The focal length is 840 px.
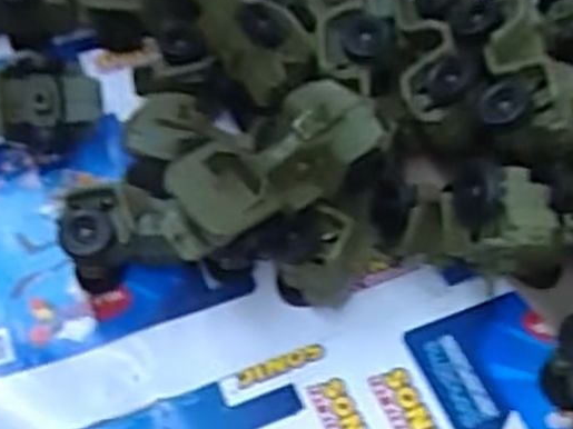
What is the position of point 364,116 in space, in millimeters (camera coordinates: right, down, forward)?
(62, -78, 668)

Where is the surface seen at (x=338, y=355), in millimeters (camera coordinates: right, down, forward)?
(43, 116, 695)

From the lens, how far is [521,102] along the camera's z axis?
656 mm

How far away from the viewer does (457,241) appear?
62.0cm

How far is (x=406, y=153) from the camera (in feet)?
2.486

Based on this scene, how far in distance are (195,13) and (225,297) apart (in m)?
0.275

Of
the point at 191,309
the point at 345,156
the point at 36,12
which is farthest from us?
the point at 36,12

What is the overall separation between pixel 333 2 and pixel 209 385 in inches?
14.31

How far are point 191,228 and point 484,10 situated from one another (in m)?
0.323

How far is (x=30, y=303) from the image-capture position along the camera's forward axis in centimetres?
71.4

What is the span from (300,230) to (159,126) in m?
0.172

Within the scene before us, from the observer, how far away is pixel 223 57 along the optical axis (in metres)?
0.752

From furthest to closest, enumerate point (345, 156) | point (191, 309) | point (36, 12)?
point (36, 12), point (191, 309), point (345, 156)

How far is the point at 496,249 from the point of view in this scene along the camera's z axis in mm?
596

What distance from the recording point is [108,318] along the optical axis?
0.721 metres

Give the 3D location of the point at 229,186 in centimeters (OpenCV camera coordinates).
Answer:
(-4.2, -2.1, 63.2)

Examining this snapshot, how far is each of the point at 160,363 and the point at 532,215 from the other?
1.030 feet

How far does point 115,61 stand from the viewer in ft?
2.911

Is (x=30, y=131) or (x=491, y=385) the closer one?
(x=491, y=385)

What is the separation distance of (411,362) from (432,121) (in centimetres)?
20.3

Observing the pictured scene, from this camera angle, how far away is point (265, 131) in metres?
0.788

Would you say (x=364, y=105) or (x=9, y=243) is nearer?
(x=364, y=105)
